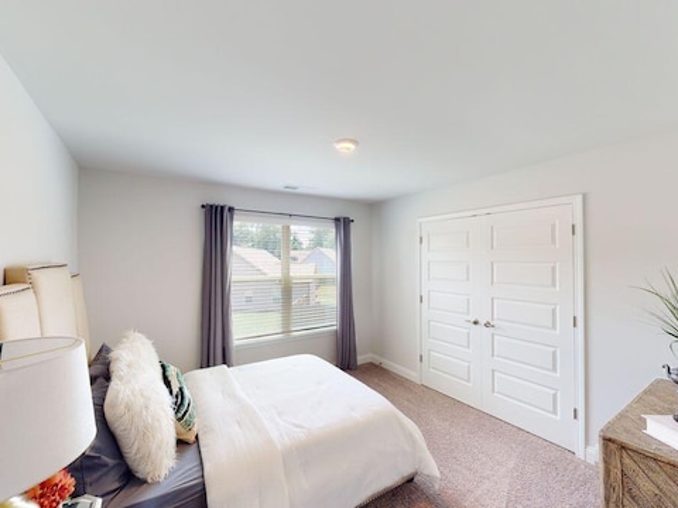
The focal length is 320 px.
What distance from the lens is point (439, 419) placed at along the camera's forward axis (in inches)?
121

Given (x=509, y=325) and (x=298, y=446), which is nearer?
(x=298, y=446)

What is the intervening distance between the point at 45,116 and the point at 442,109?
2234mm

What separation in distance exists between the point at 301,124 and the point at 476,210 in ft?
6.96

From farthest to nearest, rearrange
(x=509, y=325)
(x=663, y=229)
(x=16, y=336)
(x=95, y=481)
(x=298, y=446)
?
(x=509, y=325)
(x=663, y=229)
(x=298, y=446)
(x=95, y=481)
(x=16, y=336)

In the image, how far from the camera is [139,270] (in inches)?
120

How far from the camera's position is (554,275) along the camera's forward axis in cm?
273

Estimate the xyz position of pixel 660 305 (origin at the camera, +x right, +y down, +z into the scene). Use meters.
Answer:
(2.12, 0.34, 2.23)

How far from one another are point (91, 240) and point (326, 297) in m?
2.69

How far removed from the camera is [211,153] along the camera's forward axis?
2.41 meters

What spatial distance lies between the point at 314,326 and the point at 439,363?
160 centimetres

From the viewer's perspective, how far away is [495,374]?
10.3 ft

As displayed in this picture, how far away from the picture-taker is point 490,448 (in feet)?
8.67

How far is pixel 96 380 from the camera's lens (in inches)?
66.2

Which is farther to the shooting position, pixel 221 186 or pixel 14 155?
pixel 221 186

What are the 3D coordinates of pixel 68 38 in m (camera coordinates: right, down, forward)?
(-1.02, -0.81, 1.15)

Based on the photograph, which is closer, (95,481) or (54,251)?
(95,481)

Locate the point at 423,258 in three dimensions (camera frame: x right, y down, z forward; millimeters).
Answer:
(989, 57, 3879)

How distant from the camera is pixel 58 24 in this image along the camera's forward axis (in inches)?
42.5

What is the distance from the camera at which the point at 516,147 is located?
94.9 inches

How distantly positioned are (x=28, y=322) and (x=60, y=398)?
92 cm

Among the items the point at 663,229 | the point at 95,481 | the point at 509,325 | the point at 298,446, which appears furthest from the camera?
the point at 509,325

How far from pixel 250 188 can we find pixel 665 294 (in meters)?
3.60
